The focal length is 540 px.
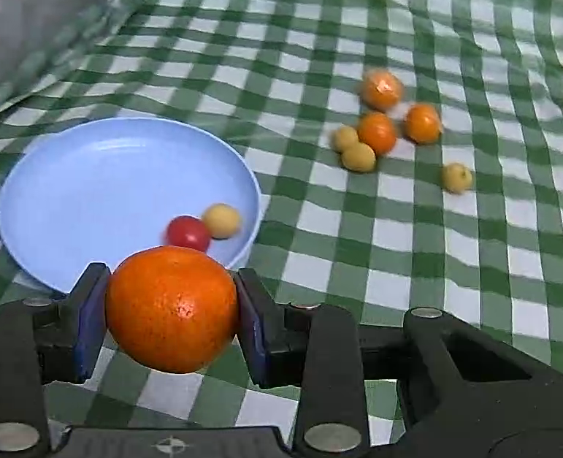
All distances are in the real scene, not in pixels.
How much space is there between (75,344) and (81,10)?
582mm

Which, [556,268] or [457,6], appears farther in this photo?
[457,6]

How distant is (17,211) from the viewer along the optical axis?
377mm

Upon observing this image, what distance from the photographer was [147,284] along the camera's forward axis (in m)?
0.122

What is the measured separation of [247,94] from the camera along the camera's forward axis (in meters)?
0.536

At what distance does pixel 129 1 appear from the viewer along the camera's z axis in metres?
0.620

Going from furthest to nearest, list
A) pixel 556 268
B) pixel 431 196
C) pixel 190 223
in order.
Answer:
pixel 431 196 → pixel 556 268 → pixel 190 223

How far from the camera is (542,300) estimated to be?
39.4 centimetres

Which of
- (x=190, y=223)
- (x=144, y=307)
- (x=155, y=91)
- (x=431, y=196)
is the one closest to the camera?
(x=144, y=307)

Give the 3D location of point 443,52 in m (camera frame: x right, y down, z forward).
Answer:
(0.205, -0.205, 0.624)

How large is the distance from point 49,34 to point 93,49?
0.062 meters

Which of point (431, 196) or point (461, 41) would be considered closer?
point (431, 196)

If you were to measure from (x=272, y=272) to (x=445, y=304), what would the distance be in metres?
0.129

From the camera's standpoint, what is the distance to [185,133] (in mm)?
456

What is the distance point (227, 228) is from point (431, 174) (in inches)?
8.10

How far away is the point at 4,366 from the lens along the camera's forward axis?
0.070 m

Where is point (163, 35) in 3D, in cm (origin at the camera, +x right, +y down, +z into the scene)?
(-13.6, -22.9, 60.7)

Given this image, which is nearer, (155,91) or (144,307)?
(144,307)

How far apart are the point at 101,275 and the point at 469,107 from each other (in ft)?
1.704

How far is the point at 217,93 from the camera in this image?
0.528 meters

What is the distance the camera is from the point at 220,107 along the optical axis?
1.684 feet

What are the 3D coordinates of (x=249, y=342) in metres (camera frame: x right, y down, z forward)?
(-0.006, 0.023, 0.112)

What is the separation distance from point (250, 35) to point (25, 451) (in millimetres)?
620
